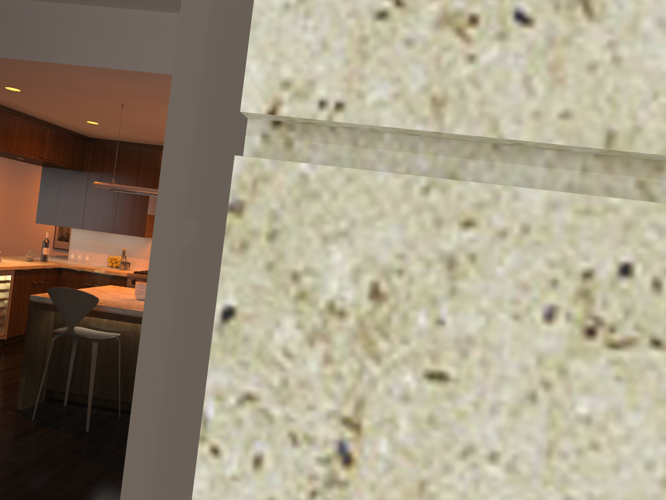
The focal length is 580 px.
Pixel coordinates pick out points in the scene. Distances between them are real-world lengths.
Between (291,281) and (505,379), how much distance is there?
10cm

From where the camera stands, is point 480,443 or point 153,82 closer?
point 480,443

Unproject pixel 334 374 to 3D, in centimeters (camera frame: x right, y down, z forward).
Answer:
(0, 5, 25)

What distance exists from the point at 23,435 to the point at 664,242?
4652mm

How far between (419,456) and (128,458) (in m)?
0.19

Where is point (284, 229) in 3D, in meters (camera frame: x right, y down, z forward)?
(-0.02, -0.01, 0.25)

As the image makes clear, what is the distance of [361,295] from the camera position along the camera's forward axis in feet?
0.80

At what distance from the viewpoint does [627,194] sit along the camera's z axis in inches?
9.6

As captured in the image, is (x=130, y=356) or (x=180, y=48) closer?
(x=180, y=48)

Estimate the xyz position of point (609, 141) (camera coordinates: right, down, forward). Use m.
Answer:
(0.11, -0.04, 0.23)

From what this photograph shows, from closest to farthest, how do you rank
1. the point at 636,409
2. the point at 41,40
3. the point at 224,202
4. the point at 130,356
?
the point at 636,409 < the point at 224,202 < the point at 41,40 < the point at 130,356

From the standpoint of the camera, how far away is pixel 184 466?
333 mm

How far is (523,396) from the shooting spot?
0.24 m

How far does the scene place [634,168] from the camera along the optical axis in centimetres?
24

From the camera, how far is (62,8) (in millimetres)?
3914

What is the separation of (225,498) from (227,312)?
8 cm

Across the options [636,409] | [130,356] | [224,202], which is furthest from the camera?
[130,356]

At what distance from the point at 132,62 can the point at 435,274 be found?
4.07 m

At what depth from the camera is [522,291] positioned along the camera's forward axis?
0.24 metres

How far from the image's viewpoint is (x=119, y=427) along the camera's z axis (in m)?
4.45

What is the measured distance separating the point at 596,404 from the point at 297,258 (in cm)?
14

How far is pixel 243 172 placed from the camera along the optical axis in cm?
25

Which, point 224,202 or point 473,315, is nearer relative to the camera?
point 473,315
